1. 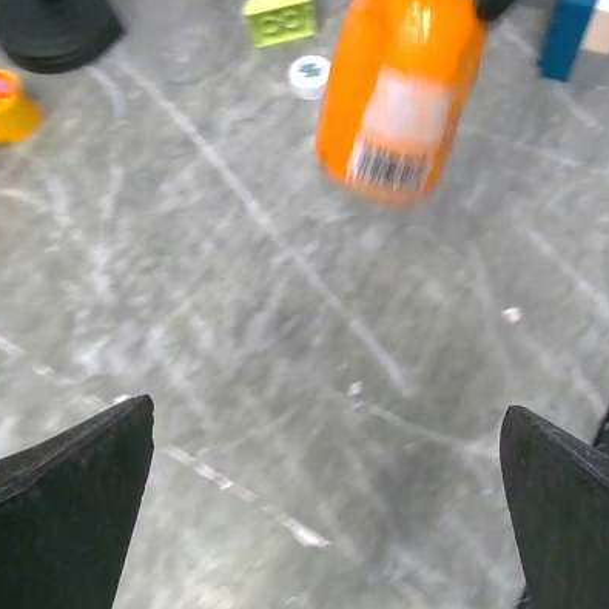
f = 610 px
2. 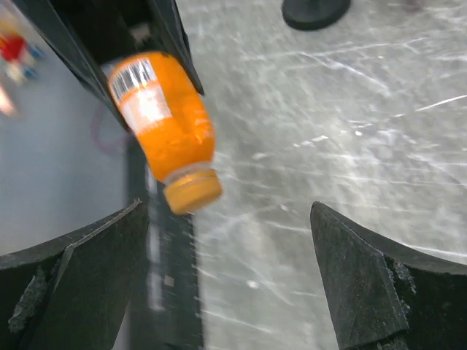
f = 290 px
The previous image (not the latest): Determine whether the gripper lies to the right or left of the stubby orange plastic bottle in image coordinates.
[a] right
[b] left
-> b
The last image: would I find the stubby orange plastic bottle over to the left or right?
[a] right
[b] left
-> b
